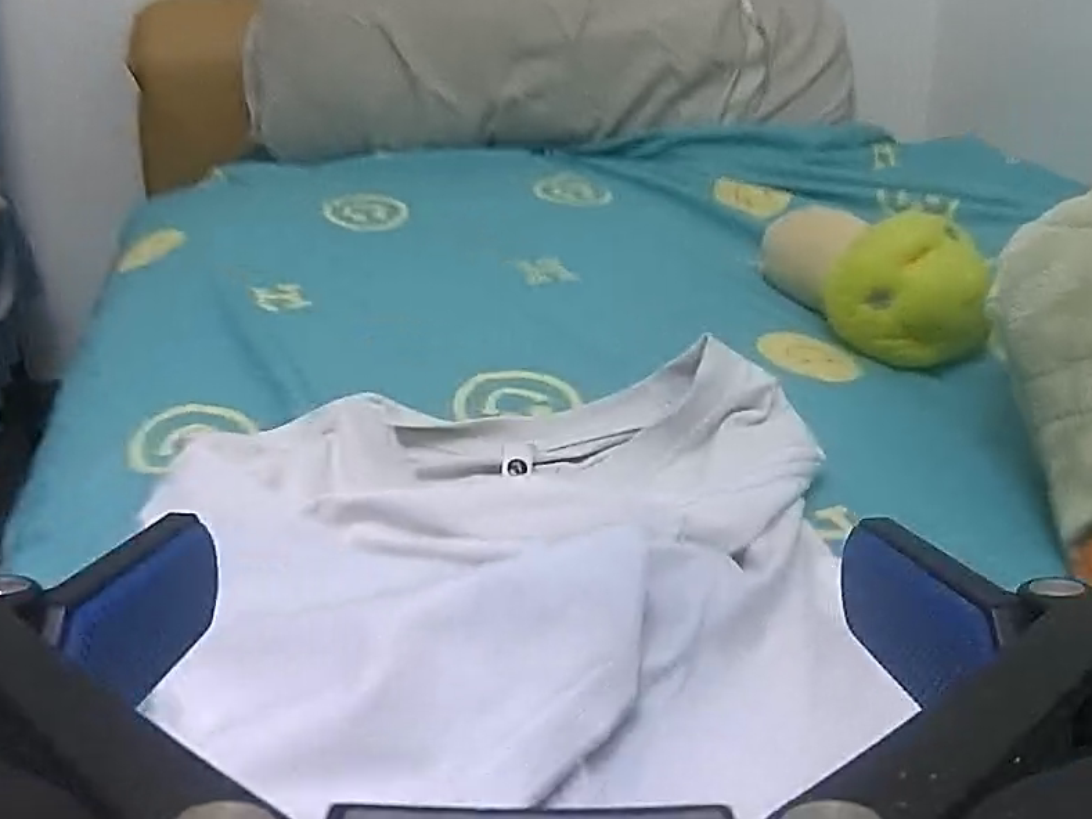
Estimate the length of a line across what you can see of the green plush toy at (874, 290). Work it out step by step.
True span ≈ 9.3 cm
Edges: (873, 357), (876, 223)
Span in the image = sqrt((876 - 873)^2 + (357 - 223)^2) = 134 px
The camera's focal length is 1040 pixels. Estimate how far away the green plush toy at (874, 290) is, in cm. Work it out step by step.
Depth = focal length * true span / span in the image = 1040 * 9.3 / 134 = 72.2 cm
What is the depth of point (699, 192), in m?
0.997
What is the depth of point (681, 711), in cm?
34.5
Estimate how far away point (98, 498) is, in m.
0.504
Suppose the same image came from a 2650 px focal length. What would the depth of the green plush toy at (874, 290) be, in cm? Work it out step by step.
Depth = focal length * true span / span in the image = 2650 * 9.3 / 134 = 183.9 cm
